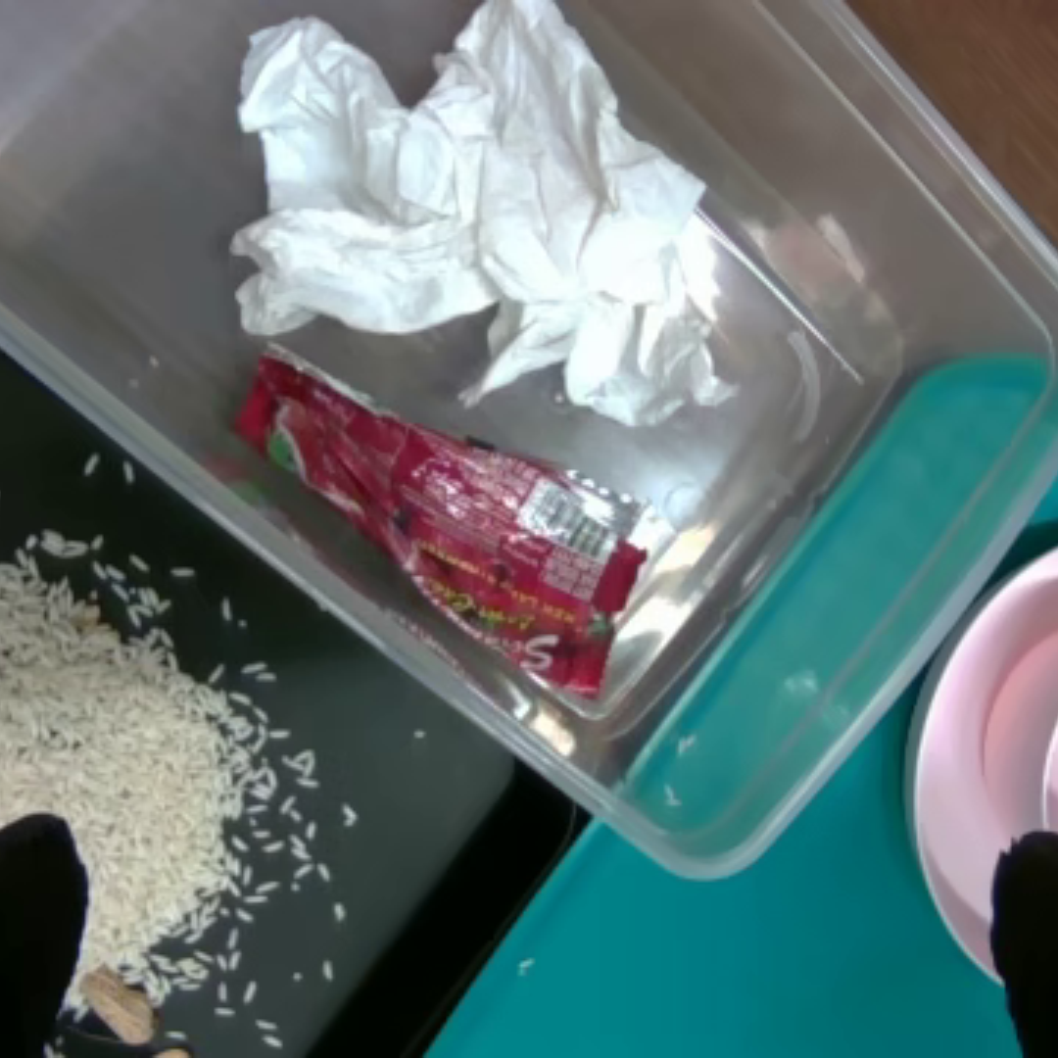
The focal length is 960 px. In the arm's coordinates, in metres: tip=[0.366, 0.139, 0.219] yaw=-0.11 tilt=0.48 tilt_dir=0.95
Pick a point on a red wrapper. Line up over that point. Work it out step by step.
Red wrapper: pixel (504, 539)
Going straight down, the gripper lands at: (403, 653)
Error right in the picture ≈ 0.040 m
Error up in the picture ≈ 0.023 m
Picture right, in the arm's axes = (cos(yaw), sin(yaw)) = (cos(-0.11), sin(-0.11)) = (0.994, -0.110)
Picture up, in the arm's axes = (-sin(yaw), cos(yaw)) = (0.110, 0.994)
Move = error right · picture right + error up · picture up = 0.040 · (0.994, -0.110) + 0.023 · (0.110, 0.994) = (0.042, 0.018) m
New position = tip + move = (0.366, 0.139) + (0.042, 0.018) = (0.408, 0.157) m
Length of the move = √(0.042² + 0.018²) = 0.046 m
Lined up to begin with (within 0.02 m)? 0.046 ≥ 0.02, so no
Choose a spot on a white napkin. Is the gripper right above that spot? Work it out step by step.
White napkin: pixel (477, 201)
Going straight down, the gripper lands at: (403, 653)
Error right in the picture ≈ 0.023 m
Error up in the picture ≈ 0.117 m
Picture right, in the arm's axes = (cos(yaw), sin(yaw)) = (cos(-0.11), sin(-0.11)) = (0.994, -0.110)
Picture up, in the arm's axes = (-sin(yaw), cos(yaw)) = (0.110, 0.994)
Move = error right · picture right + error up · picture up = 0.023 · (0.994, -0.110) + 0.117 · (0.110, 0.994) = (0.036, 0.114) m
New position = tip + move = (0.366, 0.139) + (0.036, 0.114) = (0.402, 0.253) m
Length of the move = √(0.036² + 0.114²) = 0.120 m
Lined up (within 0.02 m)? 0.120 ≥ 0.02, so no
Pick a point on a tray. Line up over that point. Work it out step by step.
Tray: pixel (792, 959)
Going straight down, the gripper lands at: (403, 653)
Error right in the picture ≈ 0.155 m
Error up in the picture ≈ -0.136 m
Picture right, in the arm's axes = (cos(yaw), sin(yaw)) = (cos(-0.11), sin(-0.11)) = (0.994, -0.110)
Picture up, in the arm's axes = (-sin(yaw), cos(yaw)) = (0.110, 0.994)
Move = error right · picture right + error up · picture up = 0.155 · (0.994, -0.110) + (-0.136) · (0.110, 0.994) = (0.139, -0.152) m
New position = tip + move = (0.366, 0.139) + (0.139, -0.152) = (0.505, -0.013) m
Length of the move = √(0.139² + (-0.152)²) = 0.206 m
Lined up to begin with (within 0.02 m)? 0.206 ≥ 0.02, so no
